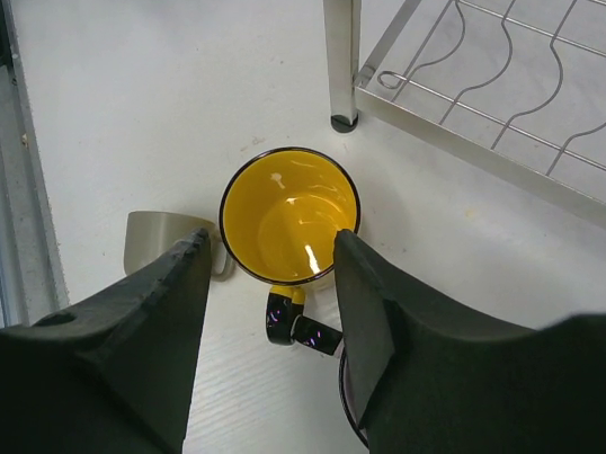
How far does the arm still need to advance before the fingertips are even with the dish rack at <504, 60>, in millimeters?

That'd be 234 millimeters.

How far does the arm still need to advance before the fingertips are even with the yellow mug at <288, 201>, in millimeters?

That'd be 134 millimeters.

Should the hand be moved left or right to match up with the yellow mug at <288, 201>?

Right for the yellow mug at <288, 201>.

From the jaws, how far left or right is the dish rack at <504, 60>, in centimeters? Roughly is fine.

I'd say 19 centimeters to the right.

